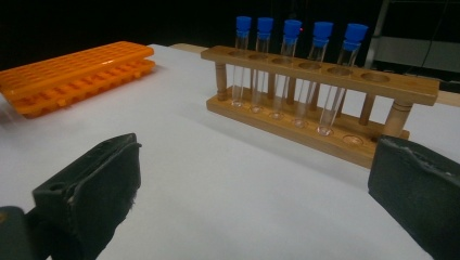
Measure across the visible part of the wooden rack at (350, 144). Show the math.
True span ≈ 8.9 cm
Edges: (307, 145), (321, 63)
Apparent span = sqrt((321 - 307)^2 + (145 - 63)^2) = 83 px
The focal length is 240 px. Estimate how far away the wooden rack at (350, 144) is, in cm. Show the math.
Depth = focal length * true span / apparent span = 240 * 8.9 / 83 = 25.7 cm
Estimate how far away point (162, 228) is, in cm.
19.3
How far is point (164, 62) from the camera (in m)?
0.54
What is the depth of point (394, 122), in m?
0.21
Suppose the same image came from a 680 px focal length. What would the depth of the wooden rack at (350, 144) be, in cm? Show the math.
Depth = focal length * true span / apparent span = 680 * 8.9 / 83 = 72.9 cm
